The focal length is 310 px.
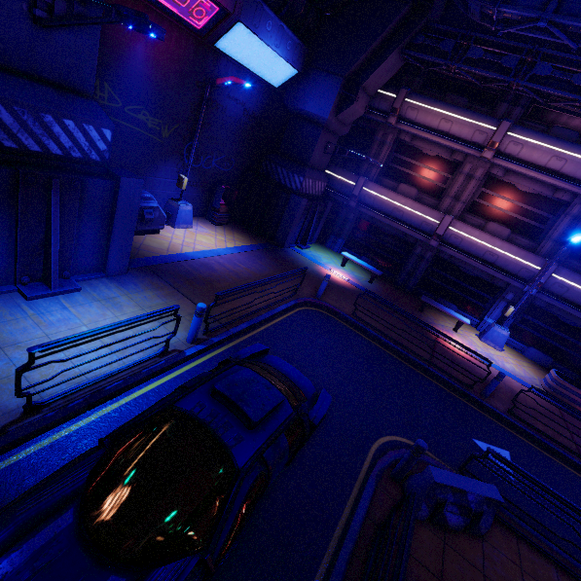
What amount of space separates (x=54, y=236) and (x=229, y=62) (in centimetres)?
1025

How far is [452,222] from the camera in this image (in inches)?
625

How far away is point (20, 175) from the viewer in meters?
5.86

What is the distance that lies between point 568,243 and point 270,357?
1502cm

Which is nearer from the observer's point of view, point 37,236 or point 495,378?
point 37,236

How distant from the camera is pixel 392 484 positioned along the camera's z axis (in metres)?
6.23

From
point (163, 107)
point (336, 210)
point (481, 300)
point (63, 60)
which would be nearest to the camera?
point (63, 60)

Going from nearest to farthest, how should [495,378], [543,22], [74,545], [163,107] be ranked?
[74,545], [543,22], [495,378], [163,107]

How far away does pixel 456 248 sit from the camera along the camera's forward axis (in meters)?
16.3

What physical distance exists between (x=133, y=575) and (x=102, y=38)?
12.1 meters

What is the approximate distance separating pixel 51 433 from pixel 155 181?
10.4 meters

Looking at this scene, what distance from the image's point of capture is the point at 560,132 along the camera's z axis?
1380cm

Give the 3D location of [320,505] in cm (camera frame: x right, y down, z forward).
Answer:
(53, 376, 551)

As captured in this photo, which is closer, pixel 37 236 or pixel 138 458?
pixel 138 458

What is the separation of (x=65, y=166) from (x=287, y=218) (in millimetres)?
10403

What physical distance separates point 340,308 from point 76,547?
417 inches

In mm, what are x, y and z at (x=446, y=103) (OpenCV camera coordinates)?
(7637, -9153, 15038)

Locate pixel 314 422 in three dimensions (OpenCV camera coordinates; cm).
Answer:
(41, 222, 526)

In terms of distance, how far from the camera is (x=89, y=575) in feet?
9.37

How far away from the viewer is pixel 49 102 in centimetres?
611

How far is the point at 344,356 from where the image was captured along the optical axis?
32.7ft

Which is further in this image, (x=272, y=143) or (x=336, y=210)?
(x=336, y=210)

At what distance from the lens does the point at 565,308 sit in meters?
14.5
